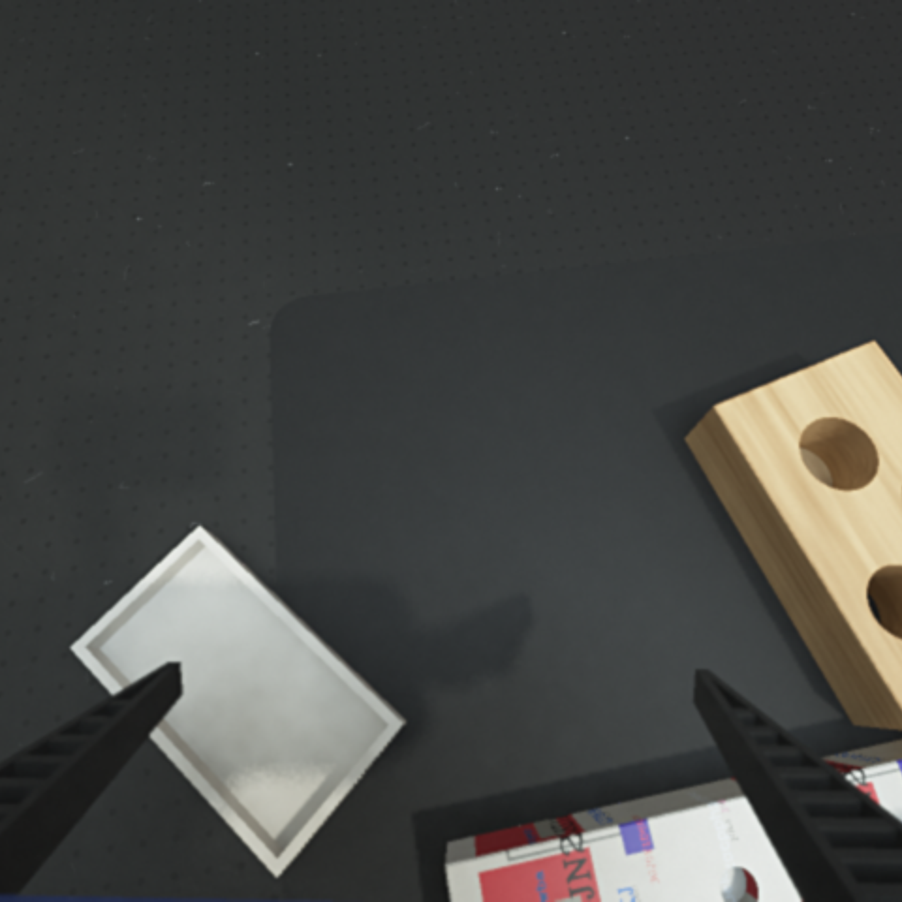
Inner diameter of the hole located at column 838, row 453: 2.5 cm
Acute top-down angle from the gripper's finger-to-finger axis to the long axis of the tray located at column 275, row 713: 40°
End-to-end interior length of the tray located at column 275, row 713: 8.4 cm
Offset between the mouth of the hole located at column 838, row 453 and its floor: 2.6 cm
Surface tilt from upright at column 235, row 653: 90°
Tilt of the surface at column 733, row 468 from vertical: 0°
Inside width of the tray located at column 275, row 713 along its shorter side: 4.3 cm
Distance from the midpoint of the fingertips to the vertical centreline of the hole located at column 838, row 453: 14.1 cm
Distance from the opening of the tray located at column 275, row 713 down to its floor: 0.8 cm
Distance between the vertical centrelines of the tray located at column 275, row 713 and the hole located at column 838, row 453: 19.8 cm
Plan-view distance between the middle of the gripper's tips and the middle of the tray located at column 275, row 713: 6.2 cm
